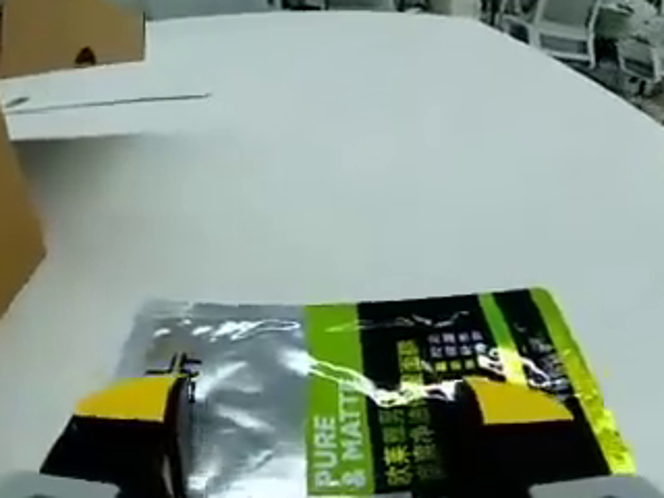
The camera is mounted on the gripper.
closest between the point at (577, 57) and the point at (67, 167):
the point at (67, 167)
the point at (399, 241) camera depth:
19.9 cm
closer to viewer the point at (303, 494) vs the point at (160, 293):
the point at (303, 494)
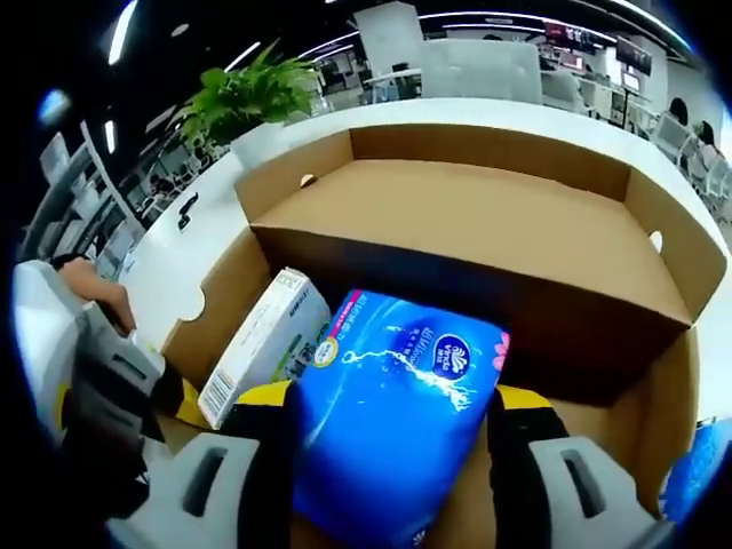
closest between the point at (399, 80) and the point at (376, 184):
the point at (376, 184)
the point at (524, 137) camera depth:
15.4 cm
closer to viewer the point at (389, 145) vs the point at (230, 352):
the point at (230, 352)
